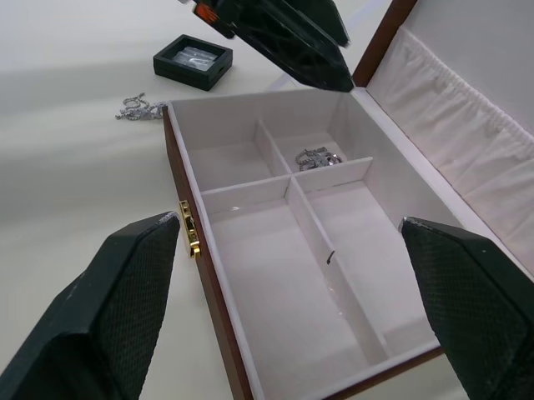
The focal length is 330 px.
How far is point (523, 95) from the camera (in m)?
0.20
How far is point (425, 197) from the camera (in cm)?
23.2
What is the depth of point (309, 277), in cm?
22.7
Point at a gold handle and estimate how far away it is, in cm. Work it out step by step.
Pixel: (192, 241)
Opposite edges: (184, 201), (195, 258)
Size in the image = sqrt((195 - 184)**2 + (258 - 201)**2) = 58 px
True size ~ 3.6 cm
Depth = focal length * true size / size in the image = 330 * 3.6 / 58 = 20.5 cm
